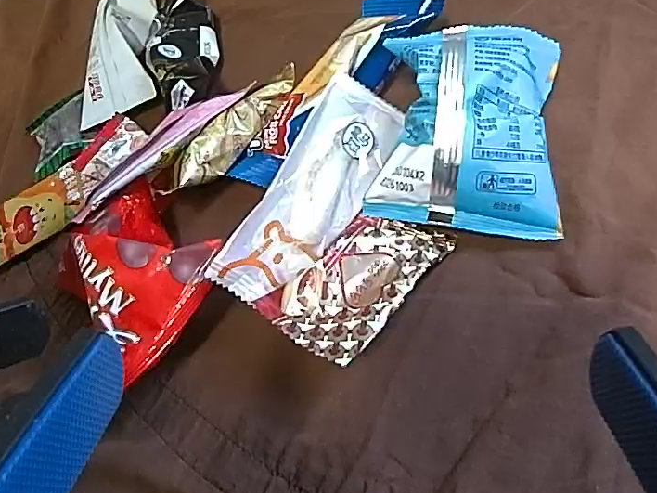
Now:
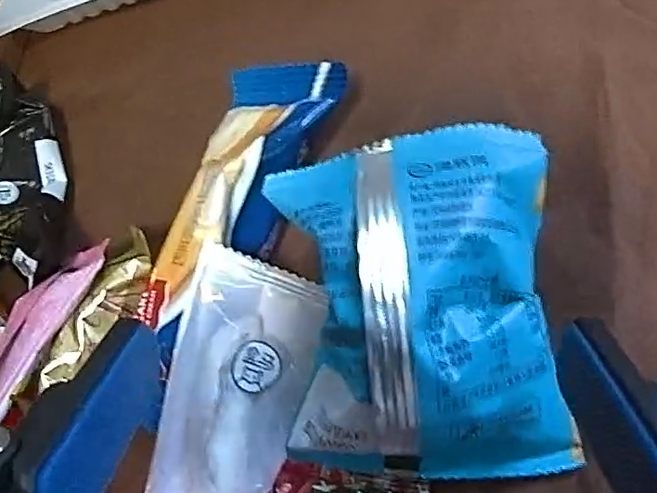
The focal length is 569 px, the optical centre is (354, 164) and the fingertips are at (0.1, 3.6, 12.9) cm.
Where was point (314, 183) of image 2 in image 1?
[417, 40]
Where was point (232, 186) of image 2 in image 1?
[359, 47]
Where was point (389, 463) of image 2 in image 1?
[431, 216]
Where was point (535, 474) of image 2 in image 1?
[528, 238]
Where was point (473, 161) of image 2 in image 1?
[514, 39]
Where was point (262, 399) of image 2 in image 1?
[356, 162]
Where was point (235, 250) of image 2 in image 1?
[356, 80]
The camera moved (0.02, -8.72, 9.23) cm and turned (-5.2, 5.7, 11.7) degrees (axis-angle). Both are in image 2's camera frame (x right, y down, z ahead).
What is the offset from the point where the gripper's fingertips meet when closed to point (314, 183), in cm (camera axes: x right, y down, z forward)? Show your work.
In image 1: (417, 40)
Lens distortion: small
With the camera's turn undone = (417, 40) rotated by (5.2, -5.7, -11.7) degrees = (329, -19)
Parallax in y = -19 - 183 = -202 px
Pixels from centre = -19 - 164 = -183 px
Depth = (focal length · move down - pixels from centre · move ahead) / parallax = (569 · (-8.72) - (-183) · 9.23) / (-202) = (-4961.68 - (-1689.09)) / (-202) = -3272.59 / (-202) = 16.2 cm
Right of the camera = (x - centre x) · depth / focal length = (314 - 354) · 16.2 / 569 = -1.1 cm
Down from the camera = (y - centre y) · depth / focal length = (183 - 164) · 16.2 / 569 = 0.5 cm
From the fingertips = (right, down, depth) - fingertips = (-1.1, 0.5, 16.2) - (0.1, 3.6, 12.9) = (-1.2, -3.1, 3.3) cm
Between the fingers? no
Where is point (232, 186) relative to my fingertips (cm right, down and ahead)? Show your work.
In image 1: (359, 47)
Lens distortion: small
With the camera's turn undone = (359, 47) rotated by (5.2, -5.7, -11.7) degrees = (272, -1)
Parallax in y = -1 - 186 = -187 px
Pixels from centre = -1 - 164 = -165 px
Depth = (focal length · move down - pixels from centre · move ahead) / parallax = (569 · (-8.72) - (-165) · 9.23) / (-187) = (-4961.68 - (-1522.95)) / (-187) = -3438.73 / (-187) = 18.4 cm
Right of the camera = (x - centre x) · depth / focal length = (232 - 354) · 18.4 / 569 = -3.9 cm
Down from the camera = (y - centre y) · depth / focal length = (186 - 164) · 18.4 / 569 = 0.7 cm
From the fingertips = (right, down, depth) - fingertips = (-3.9, 0.7, 18.4) - (0.1, 3.6, 12.9) = (-4.0, -2.9, 5.5) cm
Between the fingers? no
